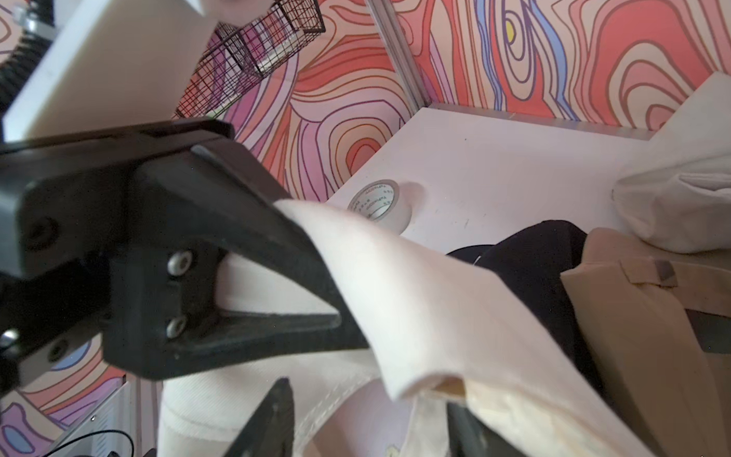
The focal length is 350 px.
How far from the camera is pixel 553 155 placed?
491mm

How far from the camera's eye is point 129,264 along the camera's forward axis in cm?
10.0

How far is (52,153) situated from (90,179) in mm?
12

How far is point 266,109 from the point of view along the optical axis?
0.652m

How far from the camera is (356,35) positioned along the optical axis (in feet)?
2.254

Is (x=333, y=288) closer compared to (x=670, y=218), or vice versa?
(x=333, y=288)

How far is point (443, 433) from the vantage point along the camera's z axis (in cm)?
13.1

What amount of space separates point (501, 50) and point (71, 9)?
0.598m

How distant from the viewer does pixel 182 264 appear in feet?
0.337

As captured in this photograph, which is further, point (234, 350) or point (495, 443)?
point (234, 350)

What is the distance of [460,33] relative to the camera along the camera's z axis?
60.0cm

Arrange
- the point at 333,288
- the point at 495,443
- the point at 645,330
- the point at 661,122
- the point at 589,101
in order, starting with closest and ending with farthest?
the point at 495,443 < the point at 333,288 < the point at 645,330 < the point at 661,122 < the point at 589,101

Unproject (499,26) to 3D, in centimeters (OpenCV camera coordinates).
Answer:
(21.5, -30.3, 52.9)

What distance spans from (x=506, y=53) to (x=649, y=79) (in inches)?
8.13

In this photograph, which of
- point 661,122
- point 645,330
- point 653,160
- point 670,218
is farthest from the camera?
point 661,122

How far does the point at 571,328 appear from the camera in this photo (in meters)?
0.251

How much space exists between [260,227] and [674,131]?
0.482m

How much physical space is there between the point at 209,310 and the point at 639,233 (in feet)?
1.297

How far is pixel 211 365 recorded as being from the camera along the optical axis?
0.377 feet

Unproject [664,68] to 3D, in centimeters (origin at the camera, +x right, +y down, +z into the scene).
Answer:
(36.3, -18.1, 39.9)

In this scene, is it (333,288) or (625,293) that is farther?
(625,293)

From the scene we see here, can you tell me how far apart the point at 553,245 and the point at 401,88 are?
575mm

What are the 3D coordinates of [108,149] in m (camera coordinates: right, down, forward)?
(-0.068, -0.020, 0.092)
